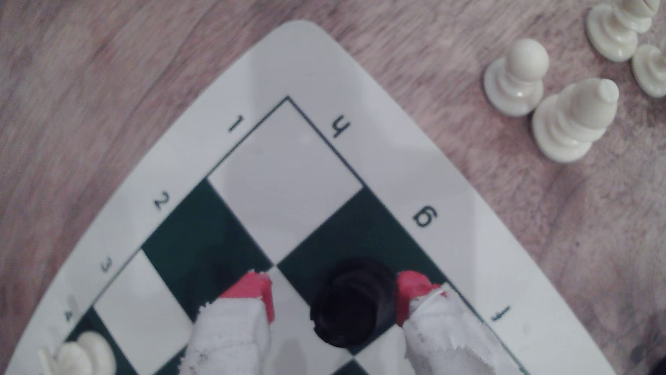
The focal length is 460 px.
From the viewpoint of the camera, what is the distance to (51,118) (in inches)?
6.75

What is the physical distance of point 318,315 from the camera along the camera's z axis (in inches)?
4.23

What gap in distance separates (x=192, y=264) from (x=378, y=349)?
67mm

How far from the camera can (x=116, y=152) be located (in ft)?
0.524

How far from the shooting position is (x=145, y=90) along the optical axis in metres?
0.159

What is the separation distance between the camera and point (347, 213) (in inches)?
5.46

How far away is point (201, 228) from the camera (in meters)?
0.148

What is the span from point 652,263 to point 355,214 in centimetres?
10.3

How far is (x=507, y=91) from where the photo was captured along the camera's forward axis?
0.124 meters

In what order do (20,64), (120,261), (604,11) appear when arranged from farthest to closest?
1. (20,64)
2. (120,261)
3. (604,11)

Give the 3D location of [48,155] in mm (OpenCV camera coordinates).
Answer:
(-132, -15, 170)

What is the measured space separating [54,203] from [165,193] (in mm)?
66

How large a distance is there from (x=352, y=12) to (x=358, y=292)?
0.301 feet

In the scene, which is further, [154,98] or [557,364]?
[154,98]

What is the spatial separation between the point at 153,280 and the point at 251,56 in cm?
8.6

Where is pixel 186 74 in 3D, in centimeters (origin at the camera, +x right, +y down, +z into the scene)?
(-5.4, -4.1, 15.6)

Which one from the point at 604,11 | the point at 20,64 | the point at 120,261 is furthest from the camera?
the point at 20,64

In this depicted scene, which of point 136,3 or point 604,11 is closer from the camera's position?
point 604,11

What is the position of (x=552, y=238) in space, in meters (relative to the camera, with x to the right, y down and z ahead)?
(0.066, 0.015, 0.125)

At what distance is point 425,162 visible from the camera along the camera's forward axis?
0.135 m

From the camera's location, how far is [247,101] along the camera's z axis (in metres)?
0.149

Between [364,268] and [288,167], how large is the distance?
0.135 feet

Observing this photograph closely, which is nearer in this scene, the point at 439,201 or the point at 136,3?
the point at 439,201
